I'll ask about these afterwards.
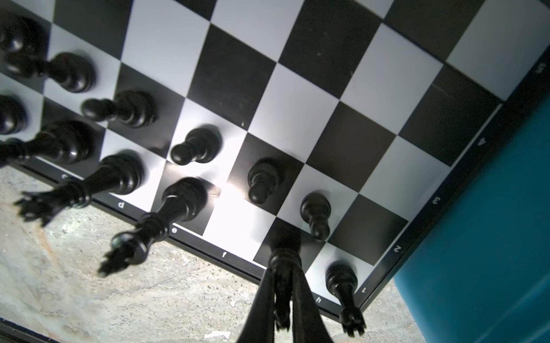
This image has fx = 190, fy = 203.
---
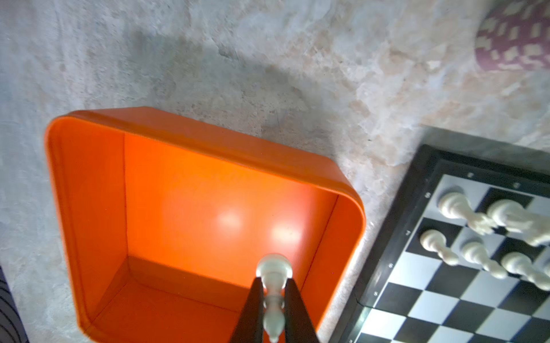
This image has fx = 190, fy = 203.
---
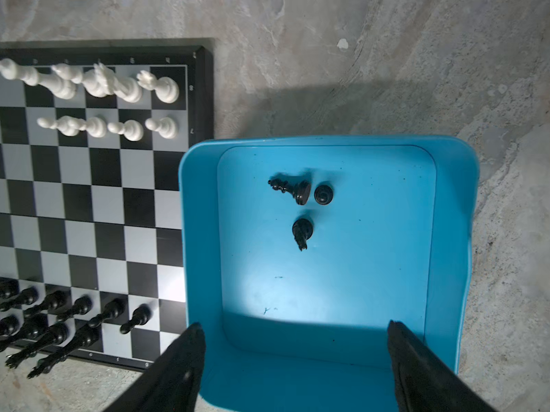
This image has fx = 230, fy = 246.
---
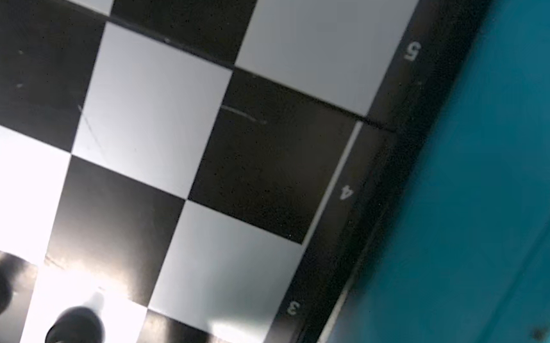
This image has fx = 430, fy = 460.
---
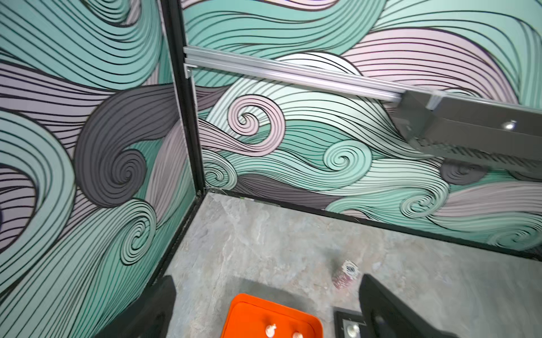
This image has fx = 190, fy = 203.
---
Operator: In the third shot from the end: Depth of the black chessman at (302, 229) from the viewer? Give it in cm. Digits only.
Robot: 18.3
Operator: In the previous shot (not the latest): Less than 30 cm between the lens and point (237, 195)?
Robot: Yes.
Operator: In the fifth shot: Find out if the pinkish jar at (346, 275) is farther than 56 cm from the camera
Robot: No.
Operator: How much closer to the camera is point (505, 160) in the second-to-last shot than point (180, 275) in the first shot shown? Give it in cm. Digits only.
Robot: 4.8
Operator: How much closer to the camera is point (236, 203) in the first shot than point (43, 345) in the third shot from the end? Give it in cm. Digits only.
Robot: 13.9
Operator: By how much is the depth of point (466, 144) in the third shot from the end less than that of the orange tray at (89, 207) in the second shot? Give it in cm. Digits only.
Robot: 2.7
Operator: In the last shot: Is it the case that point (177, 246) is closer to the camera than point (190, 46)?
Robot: No.
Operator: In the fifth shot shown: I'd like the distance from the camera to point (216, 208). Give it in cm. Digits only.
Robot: 60.8
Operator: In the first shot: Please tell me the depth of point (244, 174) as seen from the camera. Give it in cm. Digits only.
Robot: 9.9
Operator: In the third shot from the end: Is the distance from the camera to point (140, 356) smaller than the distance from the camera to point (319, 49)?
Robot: No.
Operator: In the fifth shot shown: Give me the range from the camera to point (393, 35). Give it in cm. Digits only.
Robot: 36.5
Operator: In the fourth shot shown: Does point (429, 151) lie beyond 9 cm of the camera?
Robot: Yes.
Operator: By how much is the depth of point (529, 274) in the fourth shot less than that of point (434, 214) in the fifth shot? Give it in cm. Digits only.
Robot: 53.9
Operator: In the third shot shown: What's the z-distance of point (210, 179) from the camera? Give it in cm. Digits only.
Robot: 19.8
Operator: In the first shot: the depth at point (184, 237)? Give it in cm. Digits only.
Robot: 11.1
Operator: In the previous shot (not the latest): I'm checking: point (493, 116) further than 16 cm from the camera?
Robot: No.
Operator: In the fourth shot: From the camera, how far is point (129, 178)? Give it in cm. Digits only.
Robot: 10.5
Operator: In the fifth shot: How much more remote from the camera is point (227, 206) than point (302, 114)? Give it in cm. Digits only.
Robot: 12.8
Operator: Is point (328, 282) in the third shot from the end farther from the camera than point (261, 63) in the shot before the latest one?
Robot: Yes.
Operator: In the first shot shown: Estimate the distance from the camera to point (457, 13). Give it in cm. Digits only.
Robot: 7.7
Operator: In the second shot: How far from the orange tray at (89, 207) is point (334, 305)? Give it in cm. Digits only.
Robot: 23.6
